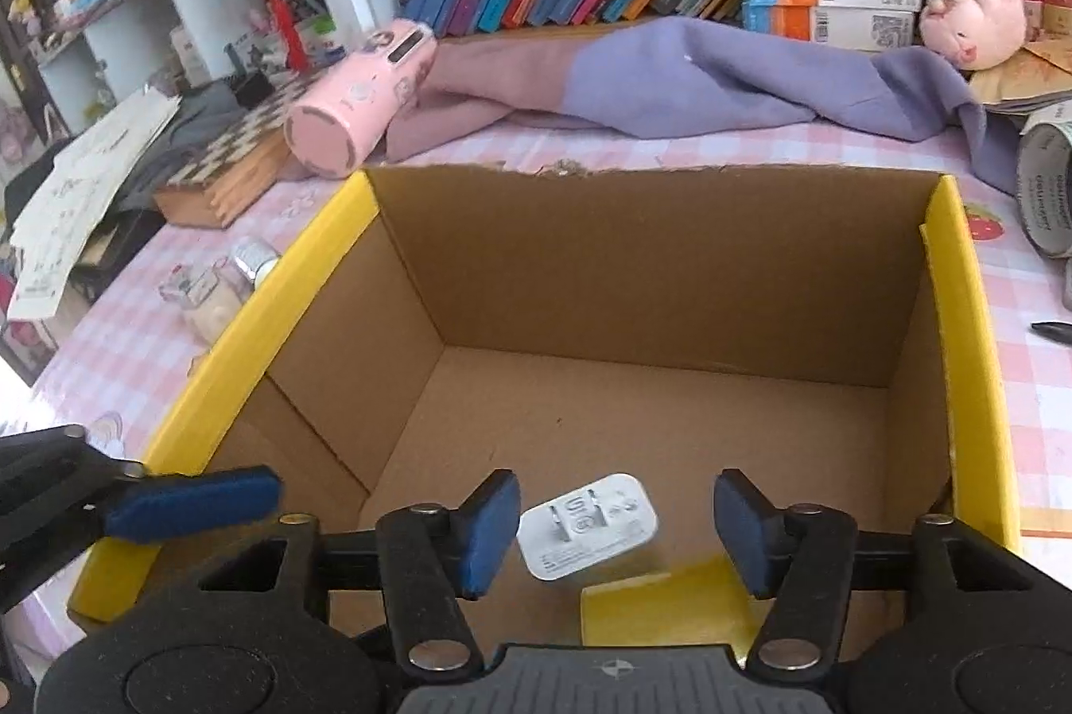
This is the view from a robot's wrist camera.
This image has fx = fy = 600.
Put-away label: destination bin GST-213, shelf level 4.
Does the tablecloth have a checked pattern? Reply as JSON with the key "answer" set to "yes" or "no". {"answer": "yes"}
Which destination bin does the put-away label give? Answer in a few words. Bin GST-213
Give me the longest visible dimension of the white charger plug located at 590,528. The longest visible dimension of the white charger plug located at 590,528 is 4.6 cm.
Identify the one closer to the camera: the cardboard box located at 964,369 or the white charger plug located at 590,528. The cardboard box located at 964,369 and the white charger plug located at 590,528 differ in depth, and the closer of them is the cardboard box.
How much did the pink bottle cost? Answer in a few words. Can't tell from the photo.
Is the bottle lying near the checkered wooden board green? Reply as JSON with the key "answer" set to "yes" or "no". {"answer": "no"}
